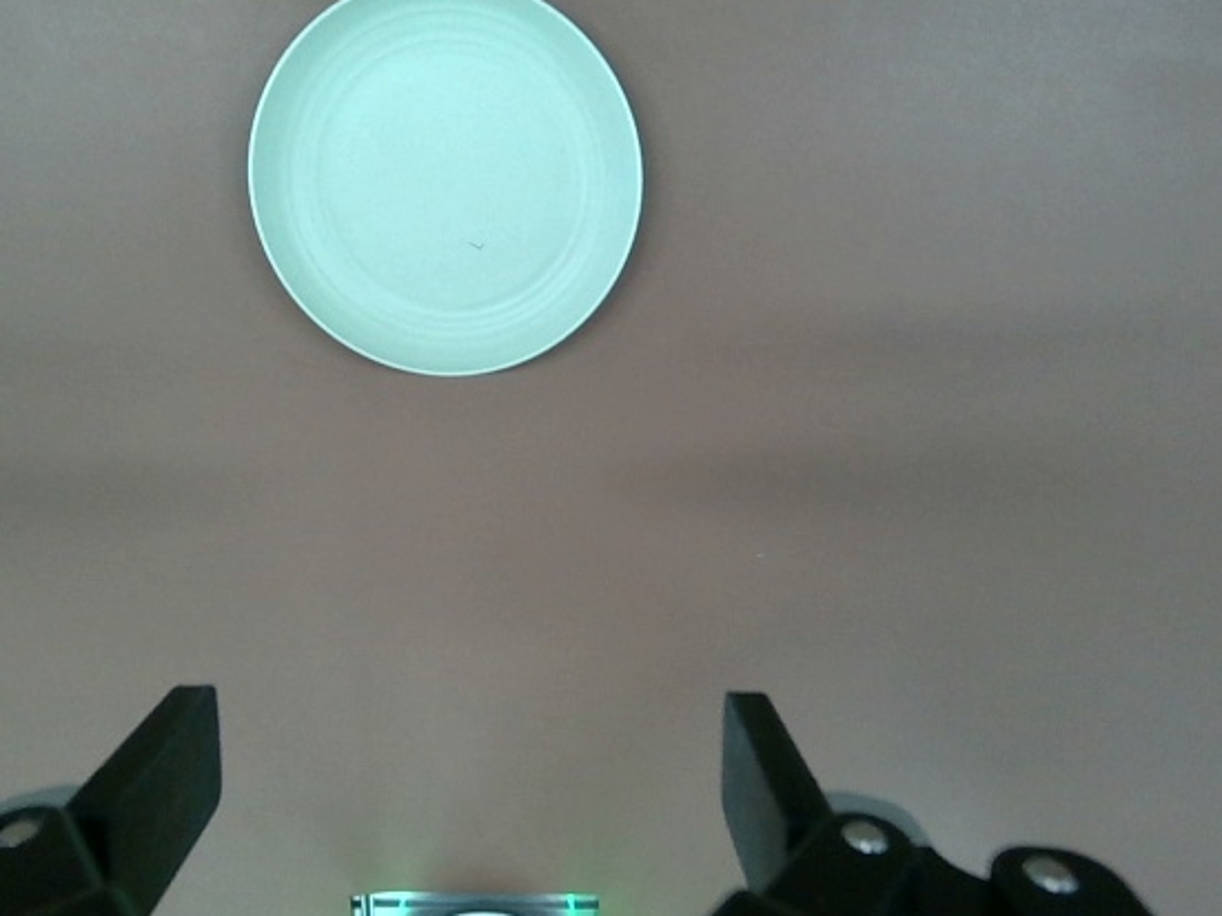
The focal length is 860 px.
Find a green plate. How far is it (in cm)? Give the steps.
Location: (444, 174)
Endpoints: (303, 31), (588, 317)
Size in the image = sqrt((588 - 303)^2 + (317 - 31)^2) = 404 px
True size: about 22.6 cm
Distance from the camera = focal length * true size / size in the image = 860 * 22.6 / 404 = 48.1 cm
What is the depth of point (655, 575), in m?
0.590
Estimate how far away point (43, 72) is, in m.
0.497
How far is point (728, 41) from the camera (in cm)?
49.4
